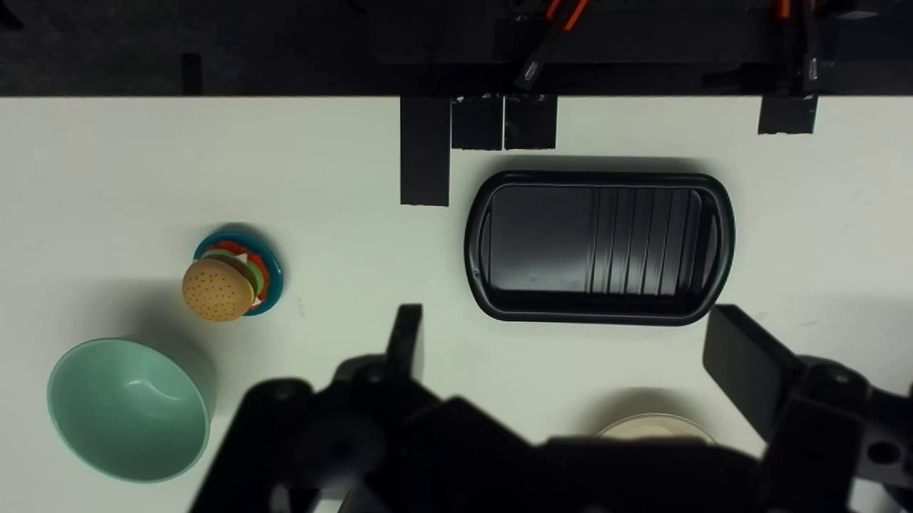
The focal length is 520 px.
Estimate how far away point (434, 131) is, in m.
0.514
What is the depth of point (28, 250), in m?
0.579
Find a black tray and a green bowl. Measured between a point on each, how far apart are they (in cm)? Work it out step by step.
Black tray: at (542, 242), depth ≈ 53.6 cm
Green bowl: at (128, 414), depth ≈ 59.5 cm
Gap across the image ≈ 49.9 cm
Depth gap = 59.5 - 53.6 = 5.9 cm
Distance = sqrt(gap across the image^2 + depth gap^2) = sqrt(49.9^2 + 5.9^2) = 50.2 cm
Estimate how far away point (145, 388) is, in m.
0.601
